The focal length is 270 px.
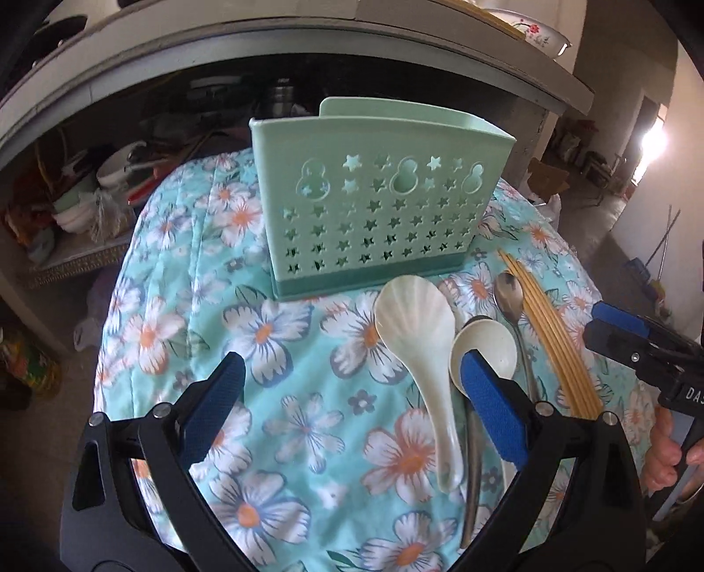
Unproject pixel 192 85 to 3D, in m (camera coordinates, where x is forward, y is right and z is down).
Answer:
(0.472, -0.421, -0.507)

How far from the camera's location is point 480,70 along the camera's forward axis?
0.310m

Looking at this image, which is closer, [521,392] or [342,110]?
[521,392]

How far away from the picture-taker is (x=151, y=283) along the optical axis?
0.644 ft

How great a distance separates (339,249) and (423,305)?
0.083 metres

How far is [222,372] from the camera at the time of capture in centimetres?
9.0

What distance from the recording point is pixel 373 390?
17.3 cm

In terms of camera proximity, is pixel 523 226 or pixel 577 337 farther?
pixel 523 226

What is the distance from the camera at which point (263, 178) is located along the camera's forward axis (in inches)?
5.45

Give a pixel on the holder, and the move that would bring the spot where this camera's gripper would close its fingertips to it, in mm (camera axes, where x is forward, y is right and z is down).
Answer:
[379, 198], offset (42, 17, -88)

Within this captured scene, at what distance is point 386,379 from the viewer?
0.585 feet

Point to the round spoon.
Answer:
[484, 352]

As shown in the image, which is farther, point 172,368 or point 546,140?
point 546,140

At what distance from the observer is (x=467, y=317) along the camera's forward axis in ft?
0.710

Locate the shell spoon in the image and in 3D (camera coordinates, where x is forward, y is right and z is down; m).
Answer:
[423, 335], at (0.202, 0.054, 0.043)

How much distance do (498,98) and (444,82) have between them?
0.216m

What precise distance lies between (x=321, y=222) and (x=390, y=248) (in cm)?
6.5

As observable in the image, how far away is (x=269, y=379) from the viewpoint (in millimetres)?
166

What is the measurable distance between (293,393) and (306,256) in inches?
3.76

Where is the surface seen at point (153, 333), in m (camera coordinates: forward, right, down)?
(0.166, -0.157, 0.042)
